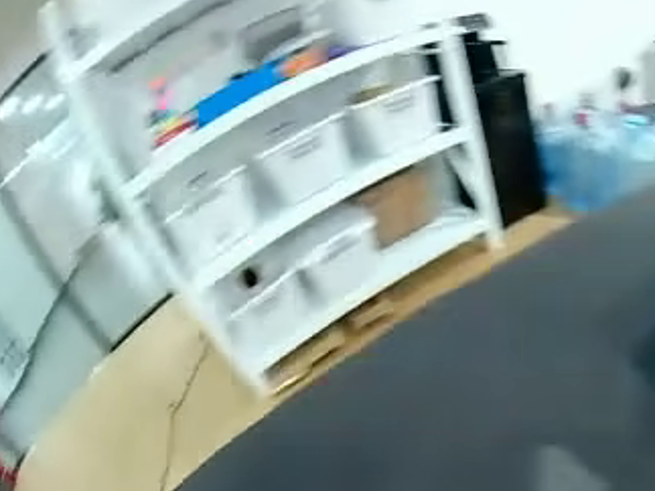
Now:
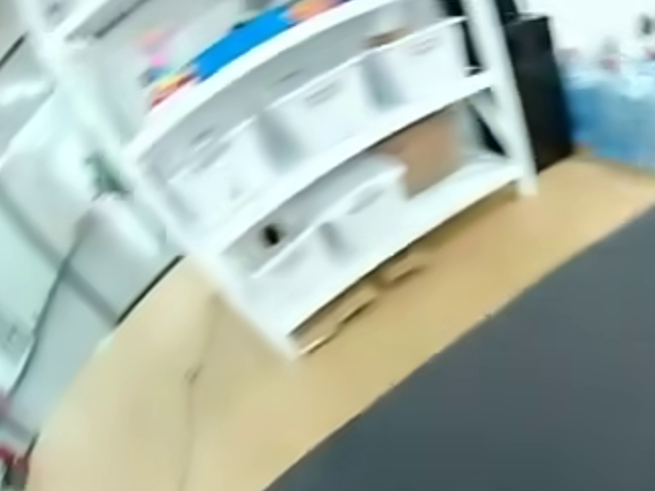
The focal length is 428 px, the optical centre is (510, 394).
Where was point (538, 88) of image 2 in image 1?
[512, 143]
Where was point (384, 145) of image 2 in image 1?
[360, 197]
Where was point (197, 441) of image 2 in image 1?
[177, 462]
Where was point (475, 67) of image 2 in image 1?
[447, 124]
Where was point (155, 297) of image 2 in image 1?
[152, 325]
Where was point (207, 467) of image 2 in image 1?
out of view
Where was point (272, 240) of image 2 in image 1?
[252, 282]
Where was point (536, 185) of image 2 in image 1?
[503, 238]
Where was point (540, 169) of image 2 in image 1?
[508, 222]
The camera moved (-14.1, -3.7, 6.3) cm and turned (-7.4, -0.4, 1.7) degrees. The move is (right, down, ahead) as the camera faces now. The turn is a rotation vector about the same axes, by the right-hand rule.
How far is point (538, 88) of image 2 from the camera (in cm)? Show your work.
In image 1: (512, 143)
Lens distortion: too large to triangulate
Depth by eye ≈ 132.4 cm
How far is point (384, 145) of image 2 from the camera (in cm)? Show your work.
In image 1: (360, 197)
Lens distortion: too large to triangulate
Depth by eye ≈ 122.7 cm
